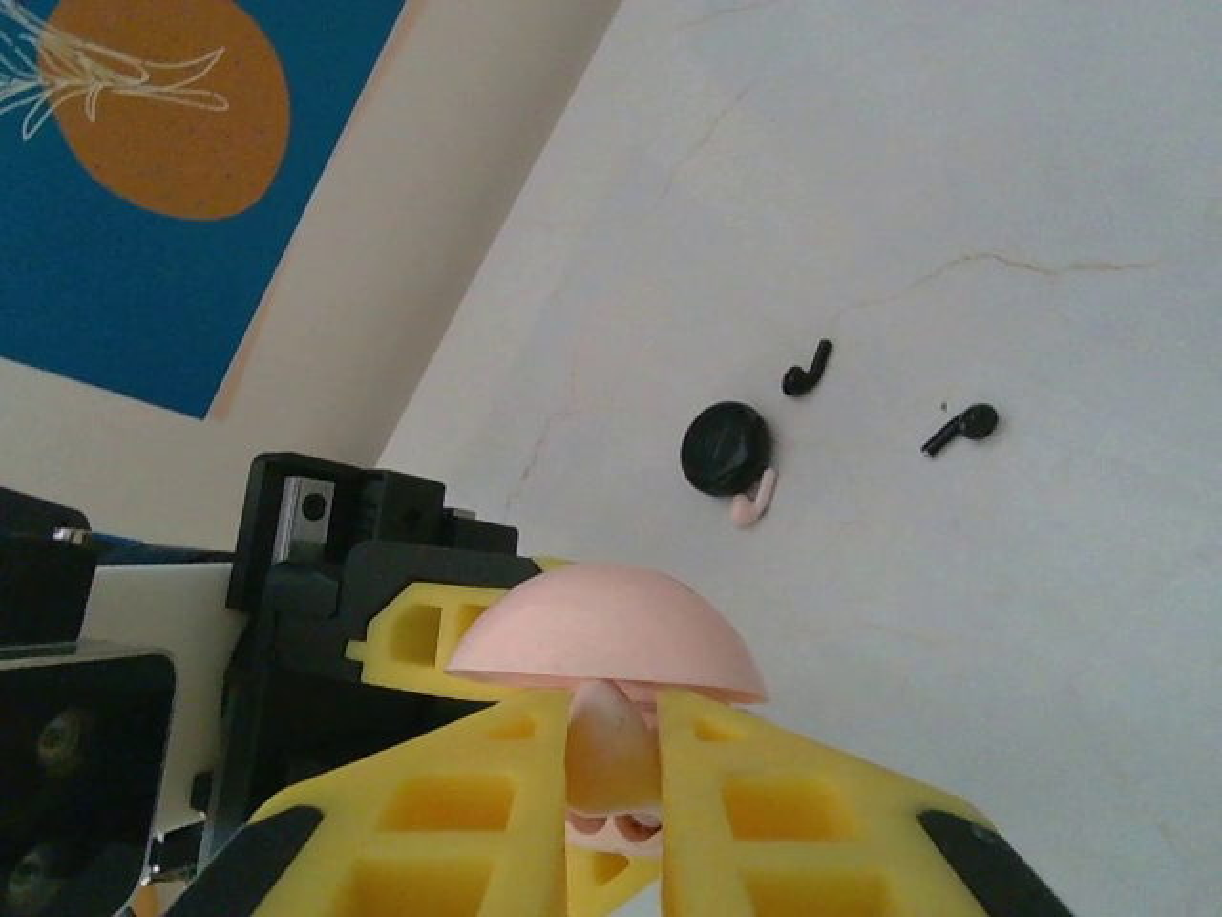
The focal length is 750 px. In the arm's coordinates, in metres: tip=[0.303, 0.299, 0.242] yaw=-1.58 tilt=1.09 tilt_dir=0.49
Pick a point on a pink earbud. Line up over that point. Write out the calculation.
Pink earbud: at (613, 738)
Where the gripper would land: (617, 727)
Error right in the image ≈ 0.003 m
Error up in the image ≈ -0.001 m
Image right, in the arm's axes = (cos(yaw), sin(yaw)) = (cos(-1.58), sin(-1.58)) = (-0.009, -1.000)
Image up, in the arm's axes = (-sin(yaw), cos(yaw)) = (1.000, -0.009)
Move = error right × image right + error up × image up = 0.003 × (-0.009, -1.000) + (-0.001) × (1.000, -0.009) = (-0.001, -0.003) m
Goal = tip + move = (0.303, 0.299) + (-0.001, -0.003) = (0.302, 0.296) m
Distance to move = √((-0.001)² + (-0.003)²) = 0.003 m
Already lined up (within 0.02 m)? 0.003 < 0.02, so yes
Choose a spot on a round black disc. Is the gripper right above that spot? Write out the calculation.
Round black disc: at (728, 451)
Where the gripper would land: (617, 727)
Error right in the image ≈ -0.116 m (measured in the arm's xy plane; from this camera angle, the point appears right of the landing spot)
Error up in the image ≈ 0.148 m
Image right, in the arm's axes = (cos(yaw), sin(yaw)) = (cos(-1.58), sin(-1.58)) = (-0.009, -1.000)
Image up, in the arm's axes = (-sin(yaw), cos(yaw)) = (1.000, -0.009)
Move = error right × image right + error up × image up = -0.116 × (-0.009, -1.000) + 0.148 × (1.000, -0.009) = (0.149, 0.115) m
Goal = tip + move = (0.303, 0.299) + (0.149, 0.115) = (0.452, 0.414) m
Distance to move = √(0.149² + 0.115²) = 0.188 m
Lined up (within 0.02 m)? 0.188 ≥ 0.02, so no
